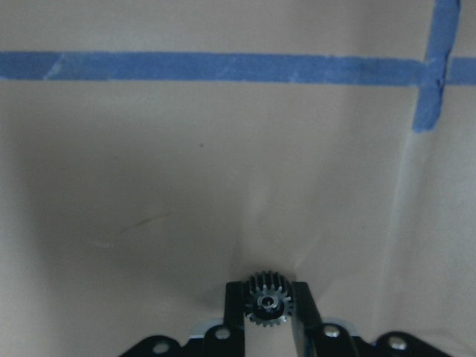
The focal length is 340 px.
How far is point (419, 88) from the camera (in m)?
0.137
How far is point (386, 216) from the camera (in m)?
0.155
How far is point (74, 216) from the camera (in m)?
0.153
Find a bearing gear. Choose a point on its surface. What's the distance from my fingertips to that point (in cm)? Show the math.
Where the fingertips would meet: pixel (266, 303), depth ~ 16.0 cm
Bearing gear: pixel (268, 306), depth ~ 15.2 cm
Ahead = object depth - fingertip depth = 15.2 - 16.0 = -0.8 cm
Right of the fingertips ~ 0.0 cm
Down from the fingertips ~ -0.1 cm
Distance = sqrt(ahead**2 + right**2 + down**2) = sqrt((-0.8)**2 + 0.0**2 + (-0.1)**2) = 0.8 cm
